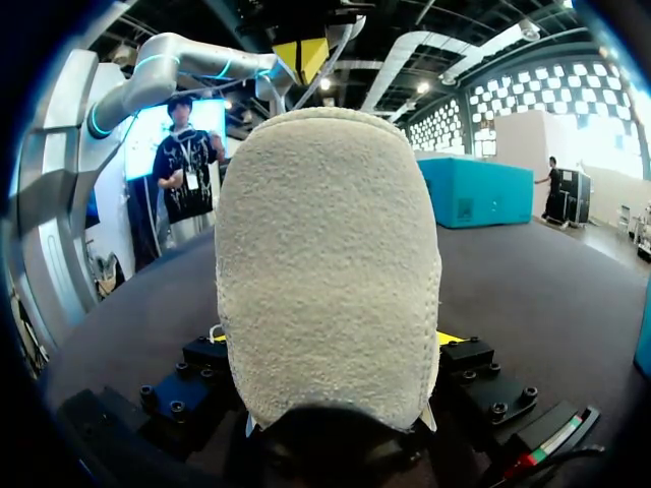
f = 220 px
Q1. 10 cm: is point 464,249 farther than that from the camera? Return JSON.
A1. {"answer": true}

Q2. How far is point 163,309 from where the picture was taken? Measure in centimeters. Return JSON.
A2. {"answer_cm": 18.2}

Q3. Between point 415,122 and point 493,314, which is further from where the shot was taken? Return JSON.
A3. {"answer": "point 415,122"}

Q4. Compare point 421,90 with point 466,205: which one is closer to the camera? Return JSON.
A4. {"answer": "point 466,205"}

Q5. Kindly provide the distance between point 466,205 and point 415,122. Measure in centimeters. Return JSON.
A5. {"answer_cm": 770.9}

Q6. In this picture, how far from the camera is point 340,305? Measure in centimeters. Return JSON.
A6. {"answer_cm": 4.7}

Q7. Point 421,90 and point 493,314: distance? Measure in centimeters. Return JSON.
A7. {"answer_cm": 700.7}

